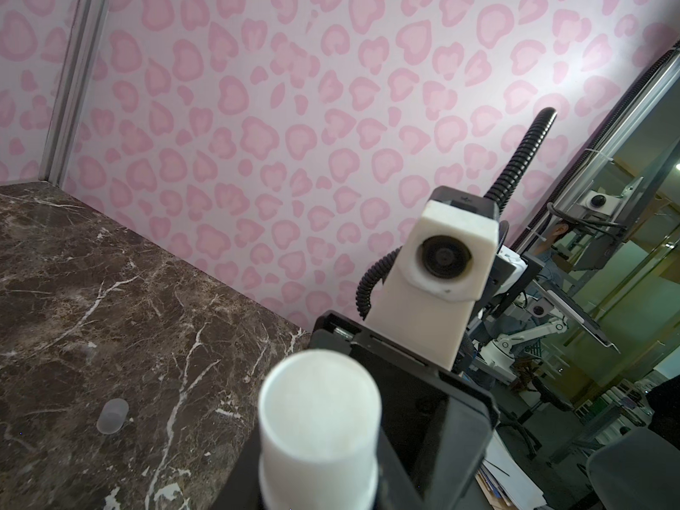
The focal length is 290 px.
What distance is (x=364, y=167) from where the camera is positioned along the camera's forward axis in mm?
662

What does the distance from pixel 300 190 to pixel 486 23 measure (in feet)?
1.59

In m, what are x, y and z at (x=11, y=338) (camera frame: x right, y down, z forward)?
(-0.396, 0.095, 0.308)

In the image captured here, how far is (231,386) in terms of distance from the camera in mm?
447

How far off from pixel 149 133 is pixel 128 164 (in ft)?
0.29

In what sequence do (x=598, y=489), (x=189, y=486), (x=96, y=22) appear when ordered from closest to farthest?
1. (x=189, y=486)
2. (x=96, y=22)
3. (x=598, y=489)

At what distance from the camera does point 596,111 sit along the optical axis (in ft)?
2.14

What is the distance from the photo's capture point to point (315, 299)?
754mm

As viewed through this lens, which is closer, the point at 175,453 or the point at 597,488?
the point at 175,453

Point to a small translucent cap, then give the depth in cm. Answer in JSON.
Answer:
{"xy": [112, 415], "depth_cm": 30.2}

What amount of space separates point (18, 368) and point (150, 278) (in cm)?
24.5

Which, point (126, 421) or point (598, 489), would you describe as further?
point (598, 489)

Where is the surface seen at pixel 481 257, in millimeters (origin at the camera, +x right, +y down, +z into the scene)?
(55, 1, 118)

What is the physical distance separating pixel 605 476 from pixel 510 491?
1.65 metres

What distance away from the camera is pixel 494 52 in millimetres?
610

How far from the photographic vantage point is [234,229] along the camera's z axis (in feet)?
2.25

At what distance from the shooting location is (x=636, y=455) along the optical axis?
1226mm

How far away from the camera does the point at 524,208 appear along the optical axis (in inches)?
27.77

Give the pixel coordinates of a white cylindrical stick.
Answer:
(320, 428)
